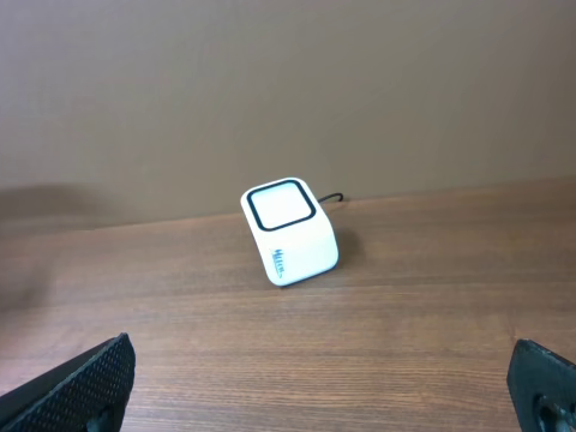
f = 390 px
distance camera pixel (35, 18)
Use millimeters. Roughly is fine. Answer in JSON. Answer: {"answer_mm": 620}
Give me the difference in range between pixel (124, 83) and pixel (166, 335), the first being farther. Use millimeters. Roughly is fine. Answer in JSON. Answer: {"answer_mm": 206}
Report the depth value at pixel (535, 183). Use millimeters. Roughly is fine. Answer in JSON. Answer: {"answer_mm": 534}
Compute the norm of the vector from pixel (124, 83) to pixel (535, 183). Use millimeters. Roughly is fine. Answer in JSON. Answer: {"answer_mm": 645}
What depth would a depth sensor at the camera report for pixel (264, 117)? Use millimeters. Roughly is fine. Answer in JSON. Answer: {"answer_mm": 603}
